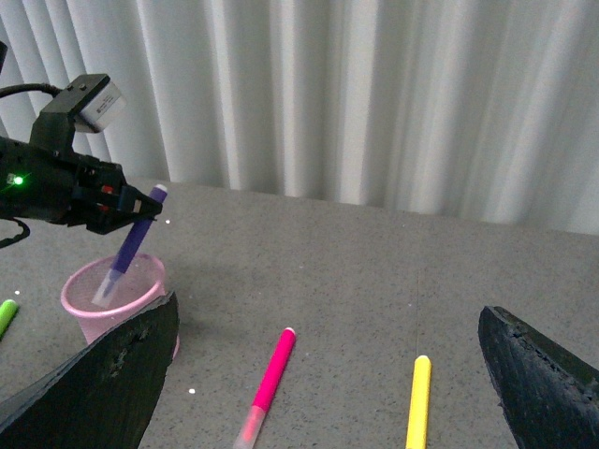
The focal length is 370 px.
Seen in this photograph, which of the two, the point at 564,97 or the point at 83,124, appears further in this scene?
the point at 564,97

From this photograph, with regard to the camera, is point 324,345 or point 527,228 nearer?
point 324,345

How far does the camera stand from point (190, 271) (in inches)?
19.94

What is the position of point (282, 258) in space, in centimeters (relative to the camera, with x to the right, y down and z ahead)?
(-2.5, 4.2, 53.1)

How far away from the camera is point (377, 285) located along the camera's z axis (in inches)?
18.93

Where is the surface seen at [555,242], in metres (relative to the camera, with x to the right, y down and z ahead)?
(0.397, 0.021, 0.573)

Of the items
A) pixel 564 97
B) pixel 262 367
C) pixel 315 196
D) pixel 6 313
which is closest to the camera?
pixel 262 367

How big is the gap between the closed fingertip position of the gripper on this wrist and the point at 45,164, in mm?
268

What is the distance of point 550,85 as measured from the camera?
514 mm

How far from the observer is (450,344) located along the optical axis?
1.307 feet

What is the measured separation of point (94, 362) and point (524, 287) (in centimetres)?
52.7

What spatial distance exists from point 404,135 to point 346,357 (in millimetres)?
391

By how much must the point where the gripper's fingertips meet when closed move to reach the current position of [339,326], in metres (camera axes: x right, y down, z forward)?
(0.037, 0.088, 0.320)

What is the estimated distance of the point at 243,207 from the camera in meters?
0.668

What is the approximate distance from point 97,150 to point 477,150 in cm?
73.4

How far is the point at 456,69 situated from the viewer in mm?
537

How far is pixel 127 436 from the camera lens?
78 mm

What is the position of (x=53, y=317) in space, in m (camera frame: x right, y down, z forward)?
(-0.291, 0.105, 0.437)

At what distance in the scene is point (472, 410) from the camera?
1.096ft

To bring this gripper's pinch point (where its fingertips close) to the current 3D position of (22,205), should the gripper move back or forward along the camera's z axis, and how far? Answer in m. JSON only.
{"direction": "forward", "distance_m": 0.162}

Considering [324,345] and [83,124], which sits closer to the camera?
[83,124]

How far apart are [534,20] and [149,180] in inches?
27.62

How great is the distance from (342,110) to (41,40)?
56.1 centimetres

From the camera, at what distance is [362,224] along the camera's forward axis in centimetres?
61.8

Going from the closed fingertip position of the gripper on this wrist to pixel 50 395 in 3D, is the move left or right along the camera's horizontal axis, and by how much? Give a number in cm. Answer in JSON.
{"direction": "left", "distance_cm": 5.1}

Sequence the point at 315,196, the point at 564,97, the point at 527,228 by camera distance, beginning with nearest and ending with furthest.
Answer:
1. the point at 564,97
2. the point at 527,228
3. the point at 315,196

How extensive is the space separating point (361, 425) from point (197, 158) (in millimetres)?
581
